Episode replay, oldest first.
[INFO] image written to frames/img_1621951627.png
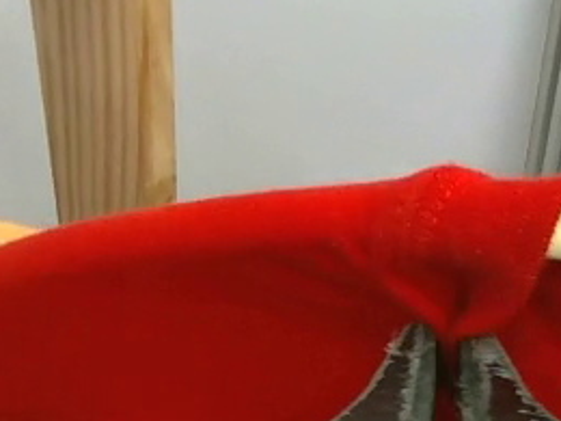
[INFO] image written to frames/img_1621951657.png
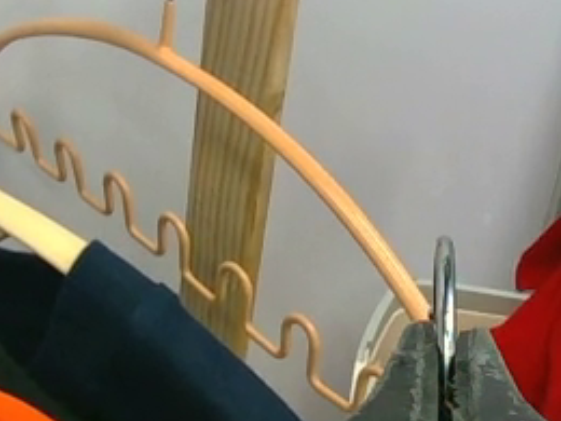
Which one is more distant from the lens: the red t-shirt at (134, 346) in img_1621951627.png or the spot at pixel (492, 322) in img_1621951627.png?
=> The red t-shirt at (134, 346) in img_1621951627.png.
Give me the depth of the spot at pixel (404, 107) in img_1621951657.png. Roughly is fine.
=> 0.77 metres.
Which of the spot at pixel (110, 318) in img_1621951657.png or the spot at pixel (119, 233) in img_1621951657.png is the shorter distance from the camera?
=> The spot at pixel (110, 318) in img_1621951657.png.
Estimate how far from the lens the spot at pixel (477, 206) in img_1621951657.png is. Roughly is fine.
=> 0.88 metres.
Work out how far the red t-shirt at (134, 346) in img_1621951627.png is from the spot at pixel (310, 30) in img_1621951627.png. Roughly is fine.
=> 0.46 metres.
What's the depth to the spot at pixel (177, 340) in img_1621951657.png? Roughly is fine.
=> 0.25 metres.
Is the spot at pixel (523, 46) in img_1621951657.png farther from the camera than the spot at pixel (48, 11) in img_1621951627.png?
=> Yes.
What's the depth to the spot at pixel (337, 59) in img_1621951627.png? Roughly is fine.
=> 0.62 metres.
